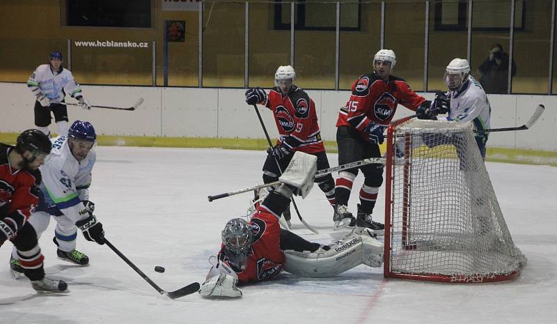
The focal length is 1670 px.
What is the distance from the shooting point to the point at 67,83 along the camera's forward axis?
17.6m

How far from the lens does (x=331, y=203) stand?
11367 mm

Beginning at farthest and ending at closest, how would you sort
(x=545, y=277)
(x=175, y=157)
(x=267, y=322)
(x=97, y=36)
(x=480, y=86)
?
(x=97, y=36) → (x=175, y=157) → (x=480, y=86) → (x=545, y=277) → (x=267, y=322)

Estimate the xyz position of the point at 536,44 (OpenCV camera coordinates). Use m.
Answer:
(2.97, -1.35, 19.17)

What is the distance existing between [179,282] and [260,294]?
26.7 inches

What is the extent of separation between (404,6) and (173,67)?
10.6 feet

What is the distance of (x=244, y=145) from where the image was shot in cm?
2031

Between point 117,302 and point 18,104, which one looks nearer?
point 117,302

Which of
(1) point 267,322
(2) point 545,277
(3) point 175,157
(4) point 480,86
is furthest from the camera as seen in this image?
(3) point 175,157

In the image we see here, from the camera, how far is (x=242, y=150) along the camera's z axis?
20.1 m

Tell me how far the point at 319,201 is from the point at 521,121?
18.4ft

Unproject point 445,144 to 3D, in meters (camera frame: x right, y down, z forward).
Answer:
(0.87, -0.09, 8.73)

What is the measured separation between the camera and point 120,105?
20.8m

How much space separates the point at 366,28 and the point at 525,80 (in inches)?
98.9

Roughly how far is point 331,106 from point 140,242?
9996mm

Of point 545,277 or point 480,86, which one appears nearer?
point 545,277

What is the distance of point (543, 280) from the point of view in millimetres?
8516

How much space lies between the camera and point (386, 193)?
27.3ft

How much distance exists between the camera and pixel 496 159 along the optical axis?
18547 mm

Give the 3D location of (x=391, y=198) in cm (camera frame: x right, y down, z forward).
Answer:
(58, 19, 850)

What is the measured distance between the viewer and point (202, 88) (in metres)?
20.6

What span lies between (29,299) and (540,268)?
2.96 m

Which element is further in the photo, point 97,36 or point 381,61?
point 97,36
